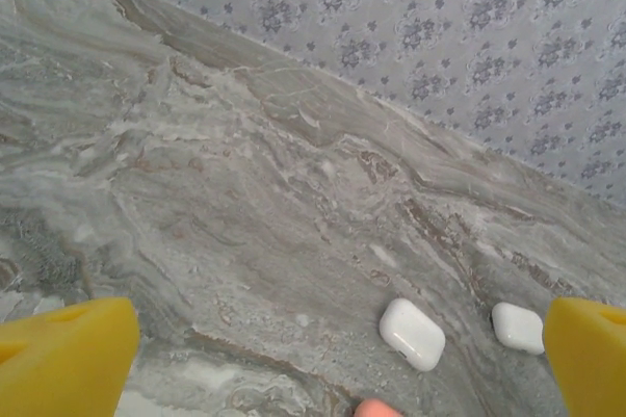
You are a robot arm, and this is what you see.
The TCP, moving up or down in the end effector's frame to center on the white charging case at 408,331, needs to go 0.201 meters down.
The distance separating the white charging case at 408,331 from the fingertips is 0.279 meters.
